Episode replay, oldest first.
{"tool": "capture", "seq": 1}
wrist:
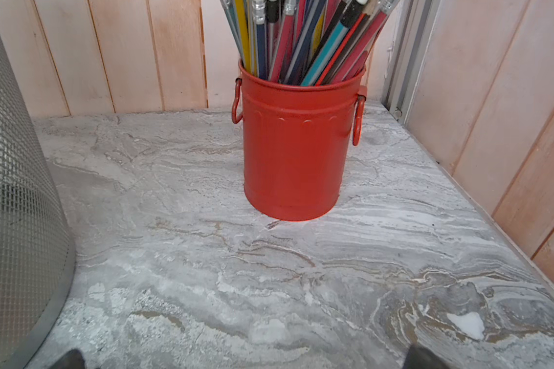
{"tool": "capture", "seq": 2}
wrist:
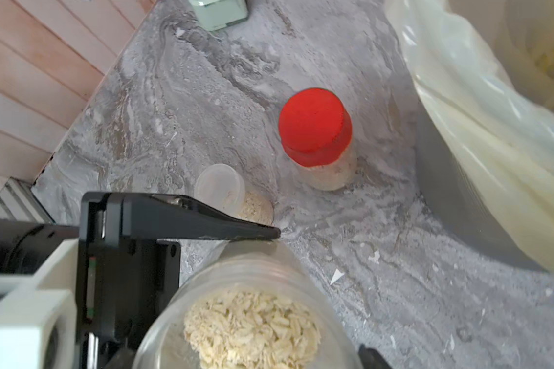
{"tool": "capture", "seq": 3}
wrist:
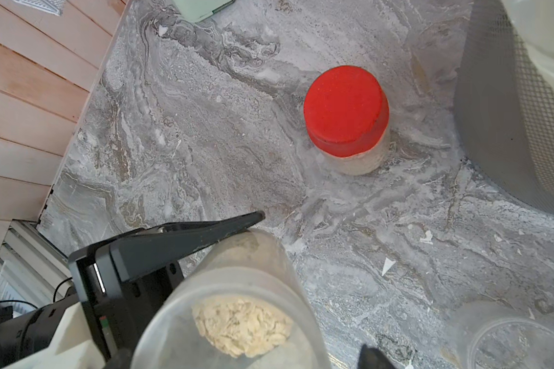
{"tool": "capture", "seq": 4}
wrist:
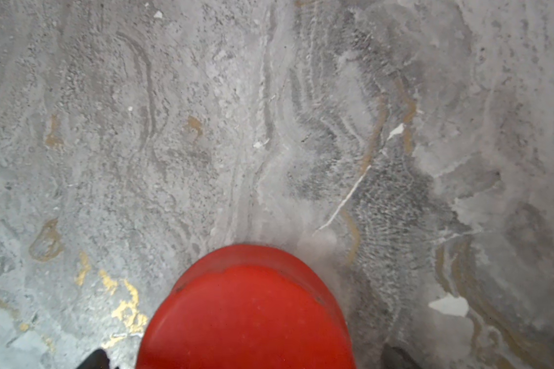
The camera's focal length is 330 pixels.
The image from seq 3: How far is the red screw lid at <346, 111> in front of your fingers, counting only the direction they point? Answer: Looks like 206 millimetres.
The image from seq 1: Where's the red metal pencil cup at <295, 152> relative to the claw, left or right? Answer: I'm going with right.
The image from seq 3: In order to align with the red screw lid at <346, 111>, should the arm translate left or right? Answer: I'd say right.
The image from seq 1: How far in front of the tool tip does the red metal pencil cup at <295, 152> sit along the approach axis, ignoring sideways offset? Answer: Approximately 171 millimetres.
